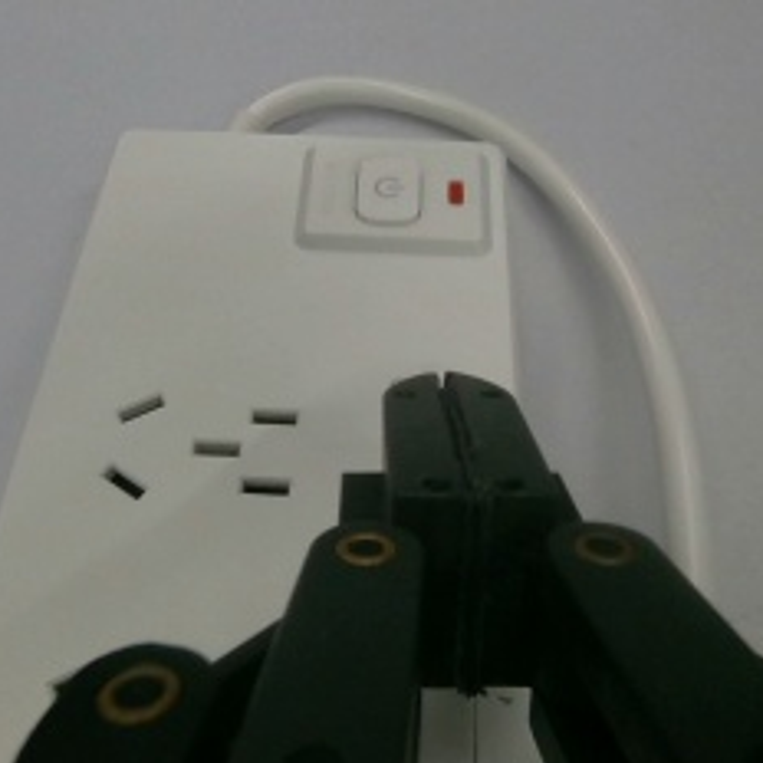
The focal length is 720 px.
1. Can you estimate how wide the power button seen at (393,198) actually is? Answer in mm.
13 mm
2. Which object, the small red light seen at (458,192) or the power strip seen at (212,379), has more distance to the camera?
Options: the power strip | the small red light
the small red light
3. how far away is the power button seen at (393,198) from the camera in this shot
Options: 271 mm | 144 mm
144 mm
